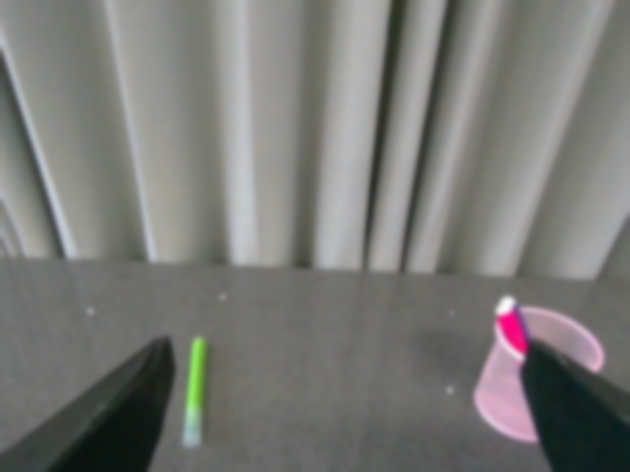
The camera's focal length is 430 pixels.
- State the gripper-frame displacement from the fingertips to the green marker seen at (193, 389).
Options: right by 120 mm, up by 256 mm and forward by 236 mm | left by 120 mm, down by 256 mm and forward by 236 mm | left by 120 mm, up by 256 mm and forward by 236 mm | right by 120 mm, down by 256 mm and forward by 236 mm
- left by 120 mm, down by 256 mm and forward by 236 mm
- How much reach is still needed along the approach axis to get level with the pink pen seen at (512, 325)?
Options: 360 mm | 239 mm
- 239 mm
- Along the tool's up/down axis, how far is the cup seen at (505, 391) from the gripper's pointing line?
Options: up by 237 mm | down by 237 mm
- down by 237 mm
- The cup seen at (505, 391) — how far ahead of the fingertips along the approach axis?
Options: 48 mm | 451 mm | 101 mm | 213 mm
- 213 mm
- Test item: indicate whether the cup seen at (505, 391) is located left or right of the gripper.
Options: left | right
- right
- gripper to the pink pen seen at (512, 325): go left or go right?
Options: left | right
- right
